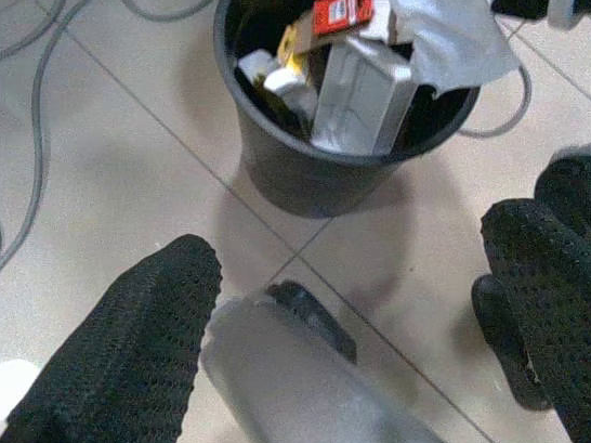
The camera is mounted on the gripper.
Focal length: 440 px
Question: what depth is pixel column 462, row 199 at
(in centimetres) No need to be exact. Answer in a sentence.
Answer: It's 63 centimetres away.

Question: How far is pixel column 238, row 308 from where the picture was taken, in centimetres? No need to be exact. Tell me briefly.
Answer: 26 centimetres, roughly.

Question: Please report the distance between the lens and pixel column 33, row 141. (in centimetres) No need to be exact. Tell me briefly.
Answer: Approximately 59 centimetres.

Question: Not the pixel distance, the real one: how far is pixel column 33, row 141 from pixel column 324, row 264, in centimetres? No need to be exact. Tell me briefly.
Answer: ~42 centimetres

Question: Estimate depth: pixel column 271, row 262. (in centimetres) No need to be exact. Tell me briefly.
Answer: 58 centimetres or so.

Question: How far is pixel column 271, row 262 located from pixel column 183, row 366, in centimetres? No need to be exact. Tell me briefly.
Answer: ~50 centimetres

